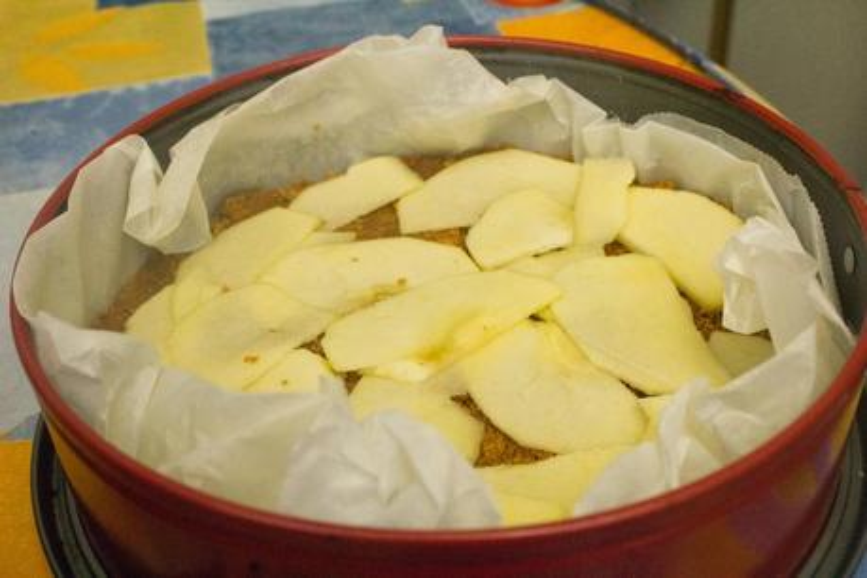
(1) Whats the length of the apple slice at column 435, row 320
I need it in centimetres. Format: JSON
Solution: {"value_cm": 7.3}
